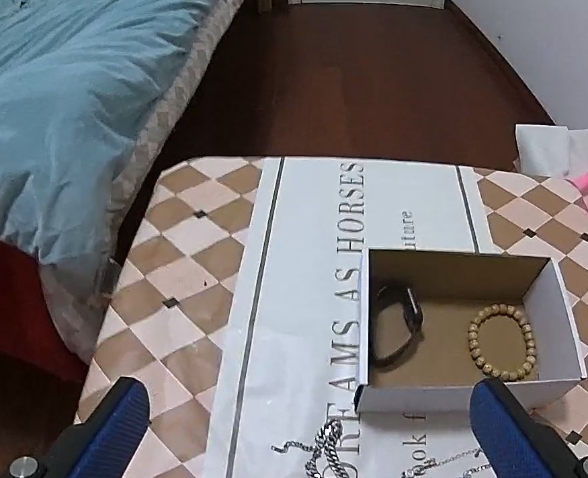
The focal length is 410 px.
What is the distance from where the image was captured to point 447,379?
1.063ft

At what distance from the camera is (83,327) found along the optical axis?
0.475 metres

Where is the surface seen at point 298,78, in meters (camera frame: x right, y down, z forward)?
(0.013, -0.627, 1.526)

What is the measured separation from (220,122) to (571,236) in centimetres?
116.8

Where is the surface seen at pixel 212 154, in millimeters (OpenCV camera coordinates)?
(-251, -262, 1240)

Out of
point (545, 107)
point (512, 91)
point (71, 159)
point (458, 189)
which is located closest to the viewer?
point (71, 159)

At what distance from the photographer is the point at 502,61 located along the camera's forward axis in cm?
152.9

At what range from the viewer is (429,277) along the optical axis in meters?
0.353

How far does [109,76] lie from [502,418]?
0.558 m

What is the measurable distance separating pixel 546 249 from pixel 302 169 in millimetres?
307

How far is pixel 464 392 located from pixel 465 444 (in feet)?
0.223

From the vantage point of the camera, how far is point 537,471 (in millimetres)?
66

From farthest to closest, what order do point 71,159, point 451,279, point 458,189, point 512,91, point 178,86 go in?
point 512,91, point 178,86, point 458,189, point 71,159, point 451,279

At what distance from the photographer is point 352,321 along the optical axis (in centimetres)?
36.8

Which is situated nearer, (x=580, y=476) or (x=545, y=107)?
(x=580, y=476)

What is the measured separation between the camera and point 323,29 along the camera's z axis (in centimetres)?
186.3

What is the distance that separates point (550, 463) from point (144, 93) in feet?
2.038

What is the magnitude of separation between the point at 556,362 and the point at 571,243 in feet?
0.632

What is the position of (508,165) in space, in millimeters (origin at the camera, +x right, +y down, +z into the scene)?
(676, -241, 1170)

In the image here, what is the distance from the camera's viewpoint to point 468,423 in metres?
0.297

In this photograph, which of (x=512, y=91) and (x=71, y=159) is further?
(x=512, y=91)

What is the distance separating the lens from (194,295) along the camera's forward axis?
1.294ft
